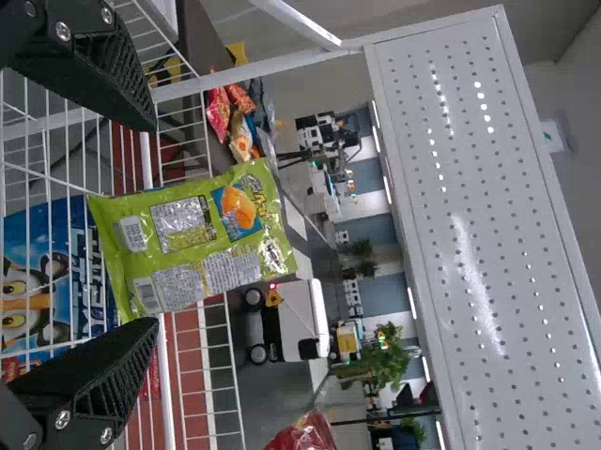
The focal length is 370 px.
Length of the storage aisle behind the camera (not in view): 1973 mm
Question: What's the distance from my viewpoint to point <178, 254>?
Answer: Point <178, 254> appears at a camera distance of 42.5 centimeters.

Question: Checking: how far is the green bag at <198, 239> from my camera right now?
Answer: The camera depth at the green bag at <198, 239> is 43.2 centimeters.

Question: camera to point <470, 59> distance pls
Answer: Point <470, 59> appears at a camera distance of 48.7 centimeters.

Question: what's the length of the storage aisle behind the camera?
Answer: The storage aisle behind the camera is 1973 mm long.

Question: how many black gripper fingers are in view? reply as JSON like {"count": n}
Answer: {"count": 2}

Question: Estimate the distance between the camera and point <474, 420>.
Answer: Seen from the camera, point <474, 420> lies at a depth of 41.6 centimeters.

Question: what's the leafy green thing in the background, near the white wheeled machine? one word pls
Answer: Plant

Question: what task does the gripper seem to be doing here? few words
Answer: Handling snack bags at a wire rack

